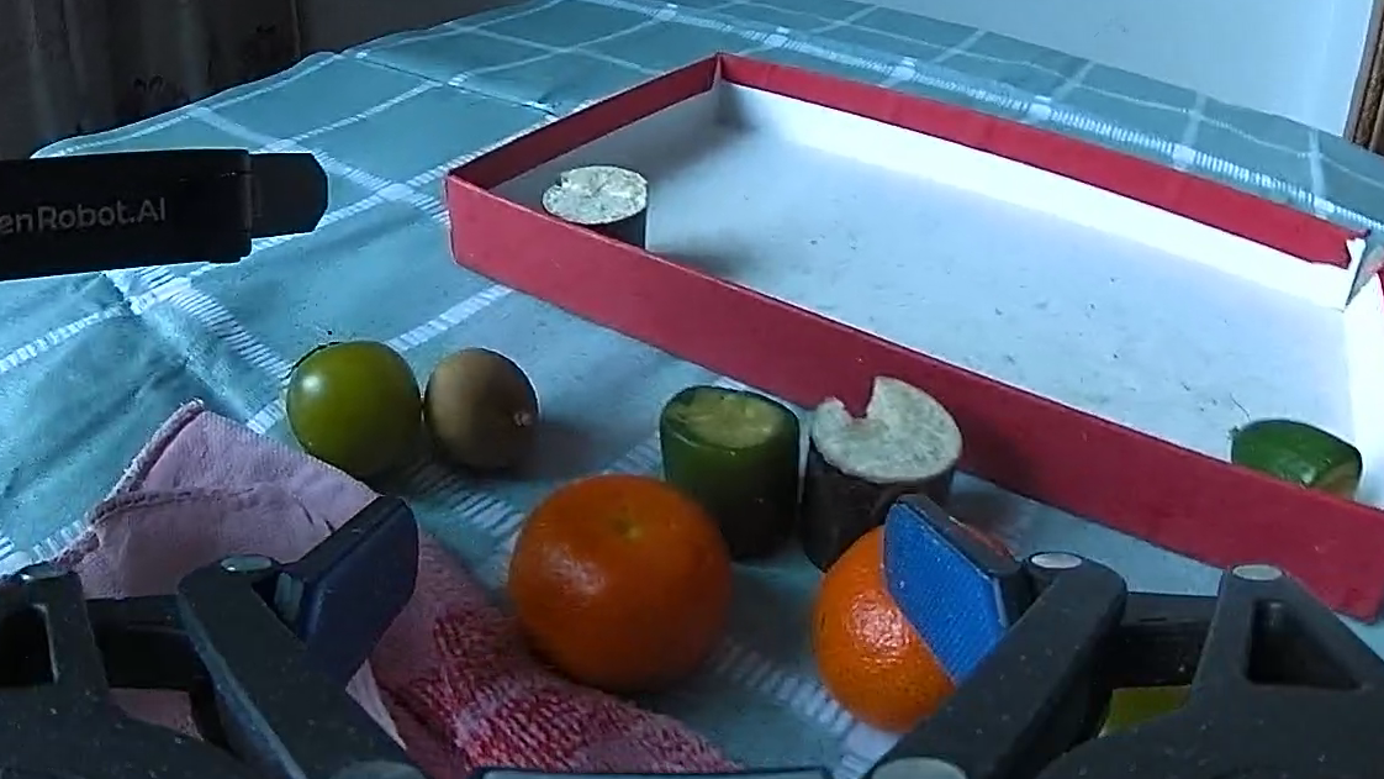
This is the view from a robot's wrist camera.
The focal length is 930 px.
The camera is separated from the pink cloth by 6.4 inches.
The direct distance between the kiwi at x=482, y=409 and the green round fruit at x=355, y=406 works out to 1.2 inches.
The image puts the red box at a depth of 8.5 inches.
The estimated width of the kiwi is 1.1 inches.
